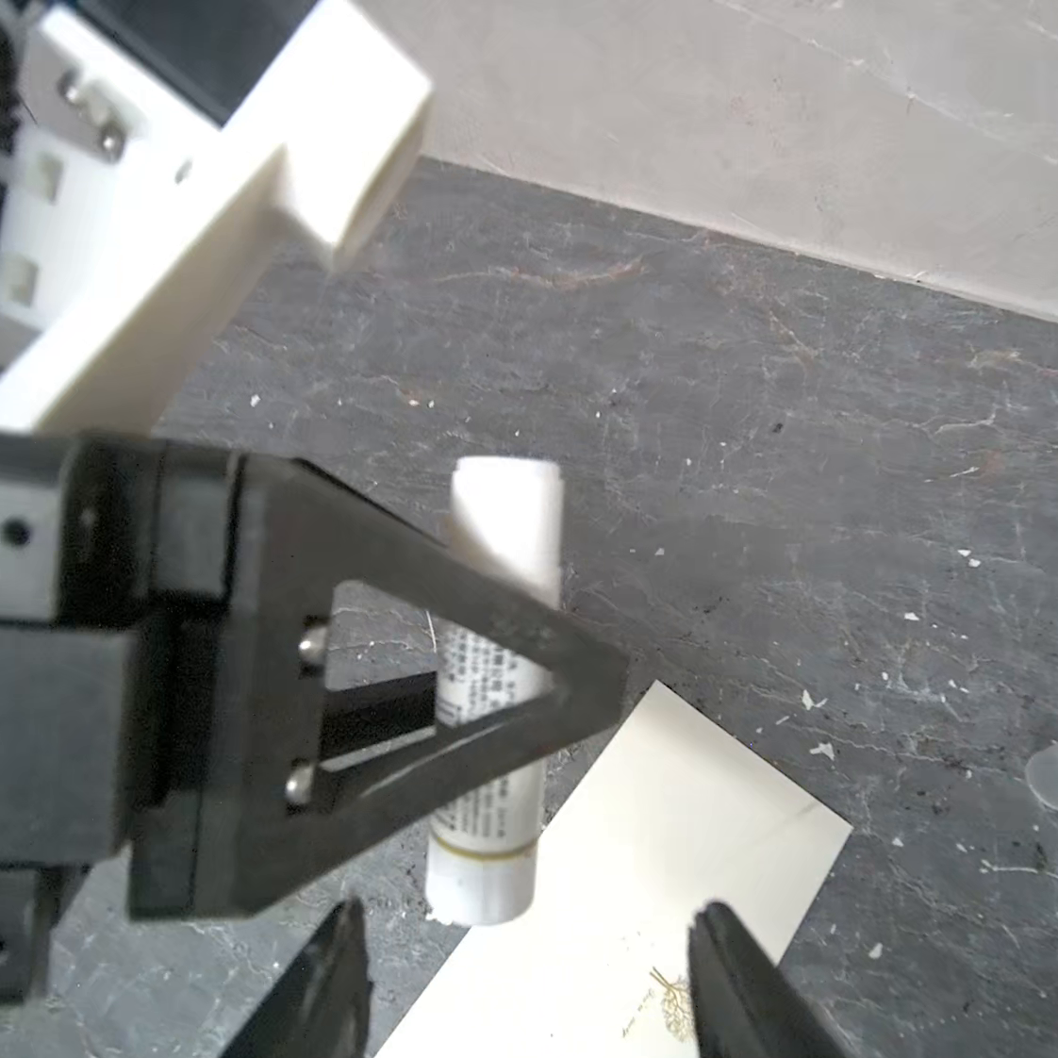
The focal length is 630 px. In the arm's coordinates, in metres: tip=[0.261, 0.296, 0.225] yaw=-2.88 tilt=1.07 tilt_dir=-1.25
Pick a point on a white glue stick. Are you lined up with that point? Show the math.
White glue stick: pixel (507, 492)
Where the gripper would land, going straight down: (576, 991)
Gap right in the image ≈ -0.003 m
Gap up in the image ≈ 0.071 m
Image right, in the arm's axes = (cos(yaw), sin(yaw)) = (cos(-2.88), sin(-2.88)) = (-0.966, -0.259)
Image up, in the arm's axes = (-sin(yaw), cos(yaw)) = (0.259, -0.966)
Move = gap right · image right + gap up · image up = -0.003 · (-0.966, -0.259) + 0.071 · (0.259, -0.966) = (0.021, -0.068) m
Target = tip + move = (0.261, 0.296) + (0.021, -0.068) = (0.282, 0.228) m
Distance to move = √(0.021² + (-0.068)²) = 0.071 m
Lined up (within 0.02 m)? 0.071 ≥ 0.02, so no
